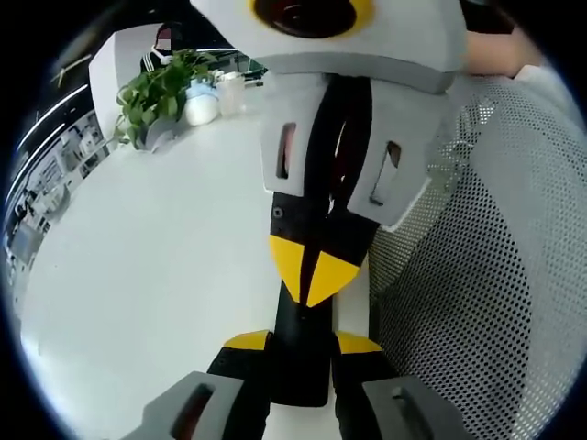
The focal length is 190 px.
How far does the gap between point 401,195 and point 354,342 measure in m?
0.08

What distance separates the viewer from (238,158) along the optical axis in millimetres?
300

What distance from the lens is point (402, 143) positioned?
2.47 inches

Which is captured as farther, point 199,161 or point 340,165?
point 199,161

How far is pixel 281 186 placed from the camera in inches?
4.11

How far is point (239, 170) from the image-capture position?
0.27 metres

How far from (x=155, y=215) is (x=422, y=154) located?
0.30 meters

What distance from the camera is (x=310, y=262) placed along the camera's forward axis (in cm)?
12.2

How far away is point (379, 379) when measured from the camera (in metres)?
0.06

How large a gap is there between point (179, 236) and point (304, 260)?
0.16 m

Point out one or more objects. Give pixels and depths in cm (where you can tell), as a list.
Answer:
- slim black remote control (303, 371): 9.9 cm
- white table (156, 257): 17.3 cm
- potted plant (160, 95)

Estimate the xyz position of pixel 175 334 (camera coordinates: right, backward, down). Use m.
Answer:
(-0.110, -0.123, 0.086)

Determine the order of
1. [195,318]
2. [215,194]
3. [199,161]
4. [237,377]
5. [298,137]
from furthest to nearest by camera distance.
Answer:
[199,161], [215,194], [195,318], [298,137], [237,377]

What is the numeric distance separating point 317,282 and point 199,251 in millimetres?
130

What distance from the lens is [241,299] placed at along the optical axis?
0.489 ft

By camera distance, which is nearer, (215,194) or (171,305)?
(171,305)

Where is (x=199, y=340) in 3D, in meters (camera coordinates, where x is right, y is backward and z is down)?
(-0.084, -0.123, 0.086)

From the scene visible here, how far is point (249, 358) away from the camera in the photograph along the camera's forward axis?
7.5 centimetres
